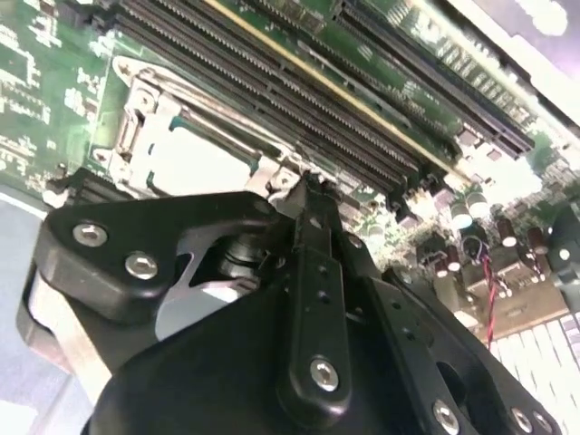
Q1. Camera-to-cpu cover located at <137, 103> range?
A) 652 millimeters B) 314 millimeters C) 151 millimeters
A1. C

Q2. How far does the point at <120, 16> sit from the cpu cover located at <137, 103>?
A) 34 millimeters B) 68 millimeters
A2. A

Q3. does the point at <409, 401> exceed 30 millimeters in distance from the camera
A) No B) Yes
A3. B

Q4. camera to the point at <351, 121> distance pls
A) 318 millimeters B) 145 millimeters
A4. B

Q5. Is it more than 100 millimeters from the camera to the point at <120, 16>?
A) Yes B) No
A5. A

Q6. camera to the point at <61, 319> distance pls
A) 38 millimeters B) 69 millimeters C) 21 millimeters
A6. B

